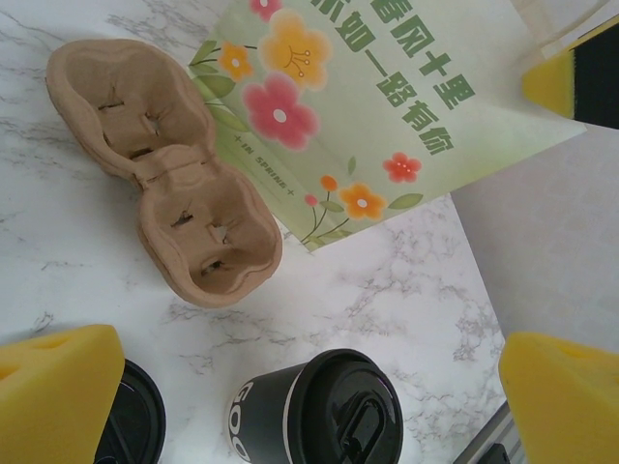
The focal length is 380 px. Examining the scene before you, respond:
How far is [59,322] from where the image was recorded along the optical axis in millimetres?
244

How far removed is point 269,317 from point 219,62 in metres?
0.223

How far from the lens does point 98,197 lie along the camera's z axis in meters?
0.286

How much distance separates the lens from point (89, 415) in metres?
0.082

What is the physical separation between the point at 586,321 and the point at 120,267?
706 millimetres

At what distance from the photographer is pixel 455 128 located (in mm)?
253

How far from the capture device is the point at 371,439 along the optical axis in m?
0.223

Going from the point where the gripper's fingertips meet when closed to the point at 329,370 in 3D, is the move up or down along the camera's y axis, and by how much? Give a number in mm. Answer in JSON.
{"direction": "down", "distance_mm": 56}

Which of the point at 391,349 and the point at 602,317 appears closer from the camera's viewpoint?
the point at 391,349

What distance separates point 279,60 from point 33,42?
0.196 m

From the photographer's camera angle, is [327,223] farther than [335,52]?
Yes

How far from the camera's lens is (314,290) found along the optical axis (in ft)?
1.311

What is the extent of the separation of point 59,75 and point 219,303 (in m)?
0.183

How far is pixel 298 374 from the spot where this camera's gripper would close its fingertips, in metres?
0.149

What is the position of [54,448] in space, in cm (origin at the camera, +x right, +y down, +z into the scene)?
(-4.8, 4.1, 7.1)

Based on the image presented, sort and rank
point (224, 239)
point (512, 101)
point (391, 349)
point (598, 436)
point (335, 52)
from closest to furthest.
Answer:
point (598, 436) < point (512, 101) < point (335, 52) < point (224, 239) < point (391, 349)

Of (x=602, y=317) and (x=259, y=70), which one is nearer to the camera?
(x=259, y=70)

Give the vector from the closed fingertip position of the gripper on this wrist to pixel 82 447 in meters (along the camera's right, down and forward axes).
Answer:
(-0.049, 0.016, -0.015)

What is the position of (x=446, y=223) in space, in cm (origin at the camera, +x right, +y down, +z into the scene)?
(23.7, -1.1, 64.9)

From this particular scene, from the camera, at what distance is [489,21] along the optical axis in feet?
0.662

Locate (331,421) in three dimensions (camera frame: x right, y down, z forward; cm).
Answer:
(1.3, 10.6, 20.8)

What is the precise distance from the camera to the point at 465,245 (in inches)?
26.38

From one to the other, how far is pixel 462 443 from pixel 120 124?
0.531m

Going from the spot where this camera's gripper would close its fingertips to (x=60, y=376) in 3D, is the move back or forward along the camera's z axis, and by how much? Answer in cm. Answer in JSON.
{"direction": "back", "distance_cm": 2.3}

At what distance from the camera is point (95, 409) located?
8.4 cm

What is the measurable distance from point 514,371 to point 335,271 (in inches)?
13.47

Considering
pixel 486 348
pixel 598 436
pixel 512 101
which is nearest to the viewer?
pixel 598 436
